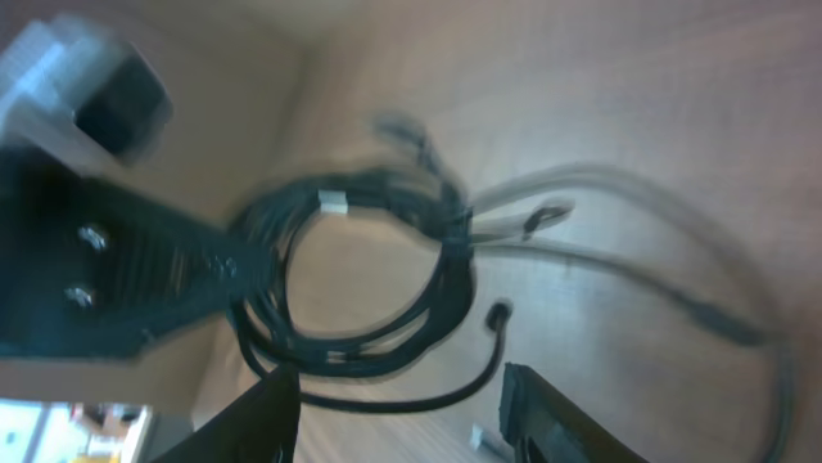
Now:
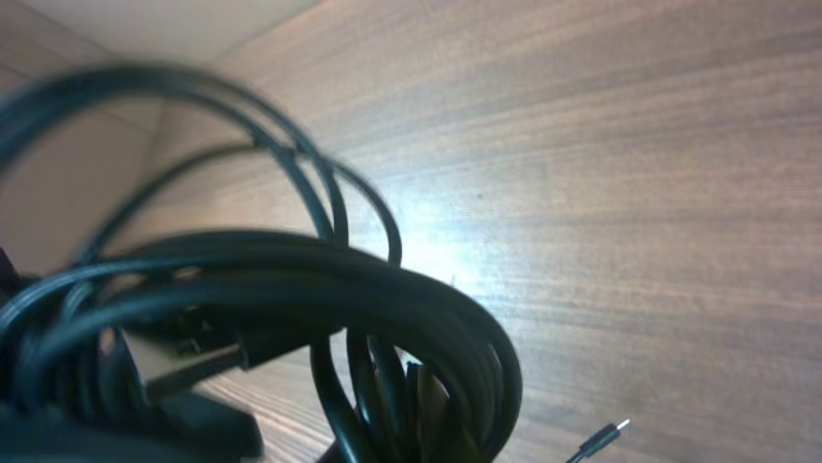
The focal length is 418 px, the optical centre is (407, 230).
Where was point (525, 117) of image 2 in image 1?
[704, 40]
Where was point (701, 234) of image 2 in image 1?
out of view
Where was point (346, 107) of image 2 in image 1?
[465, 50]
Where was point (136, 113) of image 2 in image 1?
[278, 73]
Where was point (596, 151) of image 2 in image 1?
out of view
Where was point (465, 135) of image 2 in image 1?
[609, 73]
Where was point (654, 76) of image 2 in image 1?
out of view
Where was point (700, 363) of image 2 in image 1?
out of view
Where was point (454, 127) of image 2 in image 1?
[594, 64]
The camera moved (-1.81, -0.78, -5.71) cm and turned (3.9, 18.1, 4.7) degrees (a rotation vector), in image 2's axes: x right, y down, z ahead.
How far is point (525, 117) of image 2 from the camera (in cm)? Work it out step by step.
Match in image 1: (704, 40)
Lens distortion: small
Corrected for the turn = (704, 40) rotated by (-3.9, -18.1, -4.7) degrees = (520, 82)
Disparity in y = 82 − 117 = -35 px
Pixels from centre = 82 − 230 = -148 px
Depth = (focal length × move down − pixels from centre × move ahead) / disparity = (418 × (-0.78) − (-148) × (-5.71)) / (-35) = (-326.04 − 845.08) / (-35) = -1171.12 / (-35) = 33.5 cm
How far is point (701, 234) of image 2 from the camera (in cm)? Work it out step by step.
Match in image 1: out of view, so can't triangulate
Depth ≈ 23.9 cm
